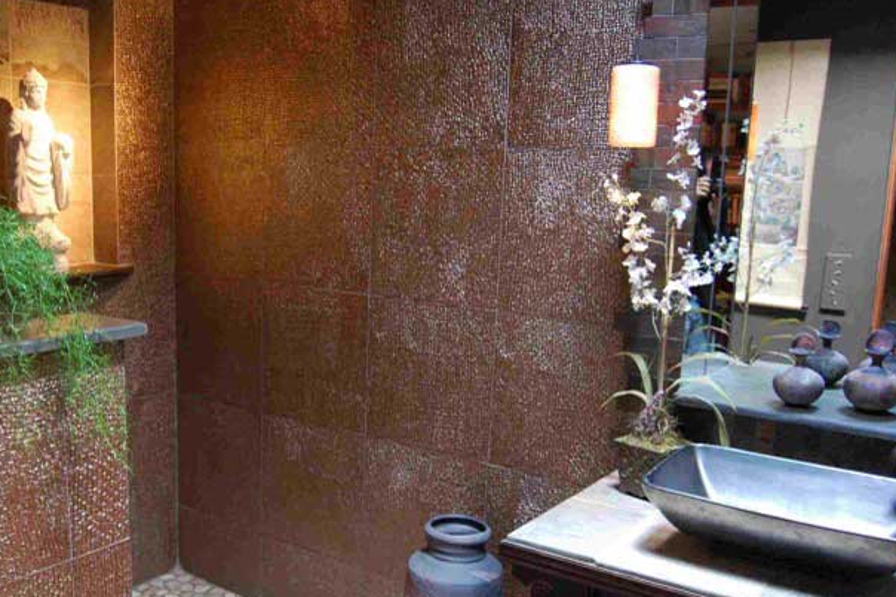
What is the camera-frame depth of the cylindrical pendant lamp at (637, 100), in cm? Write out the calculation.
Edge pixels: (638, 61), (631, 149)
Real span across the view ~ 22.3 cm
Span in pixels = sqrt((638 - 631)**2 + (149 - 61)**2) = 88 px
Focal length ~ 920 px
Distance from the camera = focal length * real span / span in pixels = 920 * 22.3 / 88 = 233.1 cm
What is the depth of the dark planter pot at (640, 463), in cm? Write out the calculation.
Edge pixels: (614, 443), (683, 443)
Real span across the view ~ 17.4 cm
Span in pixels = 683 - 614 = 69 px
Distance from the camera = focal length * real span / span in pixels = 920 * 17.4 / 69 = 232.0 cm
